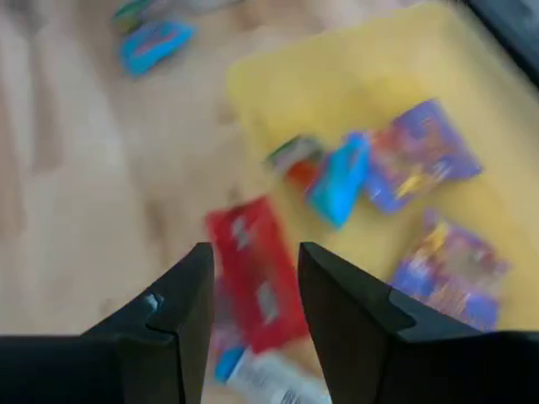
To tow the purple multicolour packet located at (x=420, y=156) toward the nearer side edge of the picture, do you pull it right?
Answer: Yes.
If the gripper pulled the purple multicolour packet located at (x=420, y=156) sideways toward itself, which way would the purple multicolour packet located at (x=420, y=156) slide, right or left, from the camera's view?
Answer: Left.
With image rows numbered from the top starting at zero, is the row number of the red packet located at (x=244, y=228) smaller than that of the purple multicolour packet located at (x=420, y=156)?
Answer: No.
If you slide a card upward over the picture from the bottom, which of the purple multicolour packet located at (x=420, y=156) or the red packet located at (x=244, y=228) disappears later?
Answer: The purple multicolour packet.
